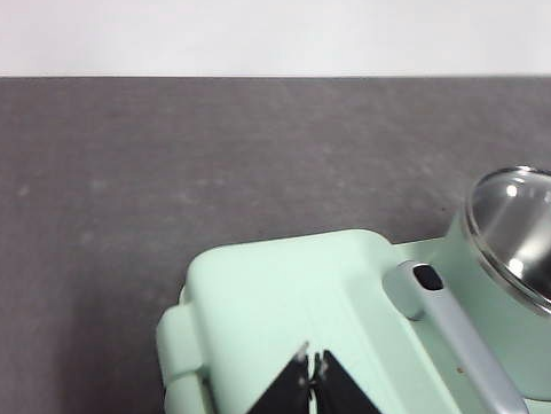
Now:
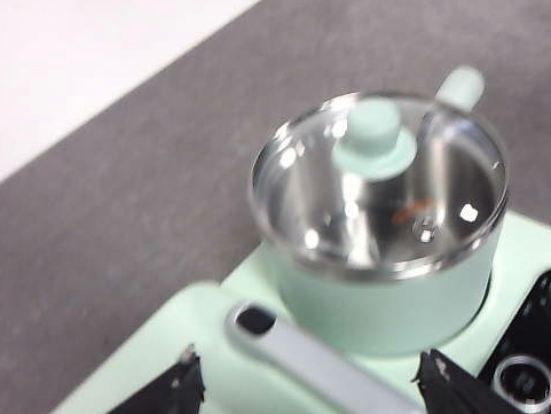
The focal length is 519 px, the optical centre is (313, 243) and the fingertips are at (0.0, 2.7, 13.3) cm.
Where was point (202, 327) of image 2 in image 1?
[364, 261]
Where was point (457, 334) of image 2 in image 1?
[548, 400]
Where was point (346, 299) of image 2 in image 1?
[501, 305]
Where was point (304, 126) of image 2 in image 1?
[536, 178]
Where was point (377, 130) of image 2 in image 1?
out of view
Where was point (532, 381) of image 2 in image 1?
out of view
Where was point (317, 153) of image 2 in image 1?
[530, 201]
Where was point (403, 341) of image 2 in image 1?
[516, 372]
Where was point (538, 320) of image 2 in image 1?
out of view
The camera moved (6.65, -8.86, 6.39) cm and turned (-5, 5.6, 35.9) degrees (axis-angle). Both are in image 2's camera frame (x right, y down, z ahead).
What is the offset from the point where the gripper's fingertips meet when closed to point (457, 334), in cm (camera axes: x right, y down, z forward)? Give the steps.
Same point in image 1: (548, 400)
Lens distortion: small
Corrected for the turn = (548, 400) rotated by (5, -5.6, -35.9) degrees = (521, 206)
Parallax in y = 206 - 334 = -128 px
Pixels from centre = 206 - 243 = -37 px
Depth = (focal length × move down - pixels from centre × move ahead) / parallax = (519 × (-8.86) - (-37) × 6.39) / (-128) = (-4598.34 - (-236.43)) / (-128) = -4361.91 / (-128) = 34.1 cm
Right of the camera = (x - centre x) × depth / focal length = (457 - 313) × 34.1 / 519 = 9.5 cm
Down from the camera = (y - centre y) × depth / focal length = (334 - 243) × 34.1 / 519 = 6.0 cm
From the fingertips = (right, down, depth) - fingertips = (9.5, 6.0, 34.1) - (0.0, 2.7, 13.3) = (9.5, 3.3, 20.8) cm
Is that point where the fingertips would close? no
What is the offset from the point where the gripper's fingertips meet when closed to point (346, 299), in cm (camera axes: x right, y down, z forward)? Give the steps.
Same point in image 1: (501, 305)
Lens distortion: small
Corrected for the turn = (501, 305) rotated by (5, -5.6, -35.9) degrees = (436, 158)
Parallax in y = 158 - 299 = -141 px
Pixels from centre = 158 - 243 = -85 px
Depth = (focal length × move down - pixels from centre × move ahead) / parallax = (519 × (-8.86) - (-85) × 6.39) / (-141) = (-4598.34 - (-543.15)) / (-141) = -4055.19 / (-141) = 28.8 cm
Right of the camera = (x - centre x) × depth / focal length = (346 - 313) × 28.8 / 519 = 1.8 cm
Down from the camera = (y - centre y) × depth / focal length = (299 - 243) × 28.8 / 519 = 3.1 cm
From the fingertips = (right, down, depth) - fingertips = (1.8, 3.1, 28.8) - (0.0, 2.7, 13.3) = (1.8, 0.4, 15.5) cm
Is that point where the fingertips would close? no
